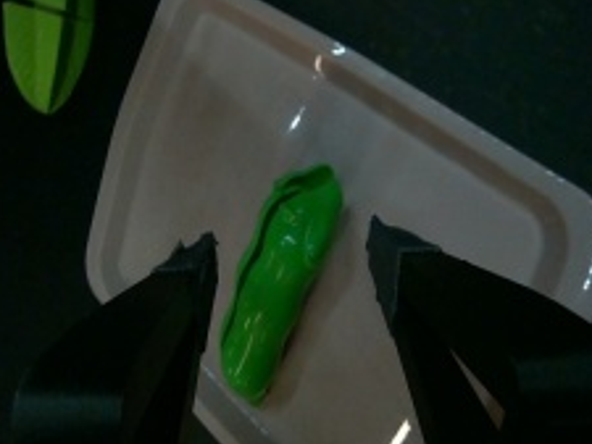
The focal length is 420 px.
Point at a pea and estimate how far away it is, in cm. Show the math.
Location: (285, 285)
Endpoints: (241, 263), (309, 292)
Span in pixels = √((309 − 241)² + (292 − 263)²) = 74 px
Physical span ≈ 3.2 cm
Depth = focal length × physical span ÷ span in pixels = 420 × 3.2 ÷ 74 = 18.2 cm
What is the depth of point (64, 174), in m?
0.278
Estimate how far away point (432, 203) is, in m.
0.173
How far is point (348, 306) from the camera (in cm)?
18.7
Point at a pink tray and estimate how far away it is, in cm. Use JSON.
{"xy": [185, 74], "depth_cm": 23.4}
